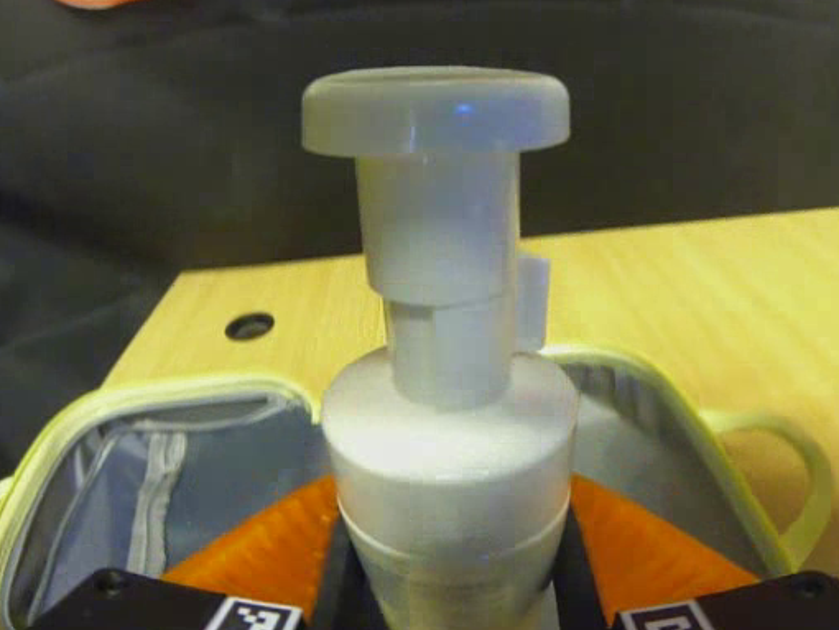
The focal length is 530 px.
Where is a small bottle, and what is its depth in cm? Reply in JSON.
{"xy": [451, 407], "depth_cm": 8.7}
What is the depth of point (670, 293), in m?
0.53
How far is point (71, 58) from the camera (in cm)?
41.5
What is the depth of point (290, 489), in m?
0.28
